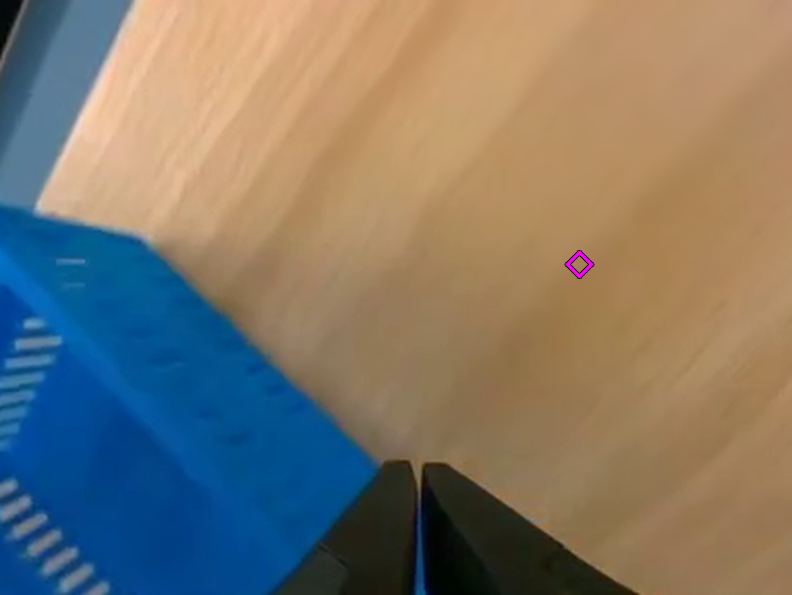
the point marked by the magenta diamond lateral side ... Right
